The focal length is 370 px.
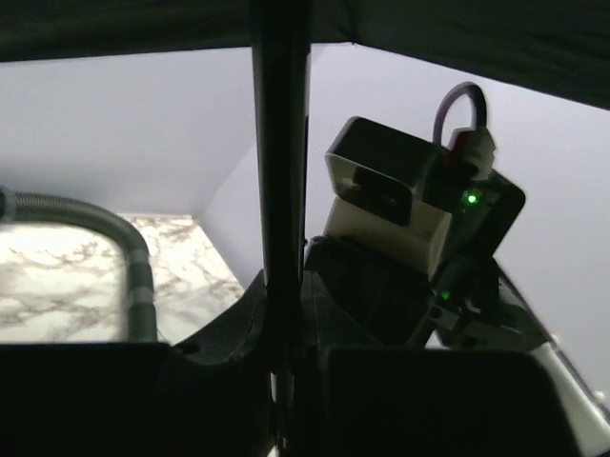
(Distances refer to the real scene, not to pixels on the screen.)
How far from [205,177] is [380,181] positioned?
2.807 ft

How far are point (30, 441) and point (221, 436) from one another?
3.7 centimetres

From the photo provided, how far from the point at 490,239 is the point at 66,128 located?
67.4cm

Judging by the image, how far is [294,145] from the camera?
70 mm

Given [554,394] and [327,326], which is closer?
[554,394]

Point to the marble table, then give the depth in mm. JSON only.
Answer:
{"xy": [57, 276], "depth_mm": 626}

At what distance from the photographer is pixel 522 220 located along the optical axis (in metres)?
0.682

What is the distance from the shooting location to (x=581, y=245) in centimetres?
64.0

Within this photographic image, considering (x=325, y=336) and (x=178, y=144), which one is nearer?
(x=325, y=336)

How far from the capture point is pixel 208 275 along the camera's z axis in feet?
2.932

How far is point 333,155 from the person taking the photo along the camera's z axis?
6.18 inches

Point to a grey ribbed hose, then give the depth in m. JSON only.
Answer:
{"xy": [134, 276], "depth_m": 0.692}

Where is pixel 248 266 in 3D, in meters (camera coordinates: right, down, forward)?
(-0.158, 0.088, 0.995)

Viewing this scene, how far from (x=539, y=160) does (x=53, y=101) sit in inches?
32.33

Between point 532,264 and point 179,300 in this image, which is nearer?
point 532,264

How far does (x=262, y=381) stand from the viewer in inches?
3.71

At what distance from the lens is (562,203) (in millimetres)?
650

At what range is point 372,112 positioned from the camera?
2.645 ft

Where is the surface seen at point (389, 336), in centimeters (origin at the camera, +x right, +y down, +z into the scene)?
(3.7, 4.6, 16.7)
